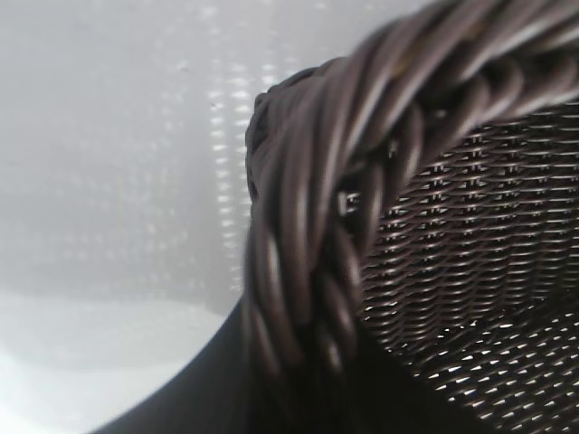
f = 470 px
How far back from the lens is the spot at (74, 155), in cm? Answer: That's 18.7cm.
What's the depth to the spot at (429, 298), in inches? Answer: Roughly 8.8in.
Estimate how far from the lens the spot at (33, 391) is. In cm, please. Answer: Approximately 21.1cm.
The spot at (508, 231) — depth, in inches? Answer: Roughly 9.0in.
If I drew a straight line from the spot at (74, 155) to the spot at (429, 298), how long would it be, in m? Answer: Close to 0.169m.
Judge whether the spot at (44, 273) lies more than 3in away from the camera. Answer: yes
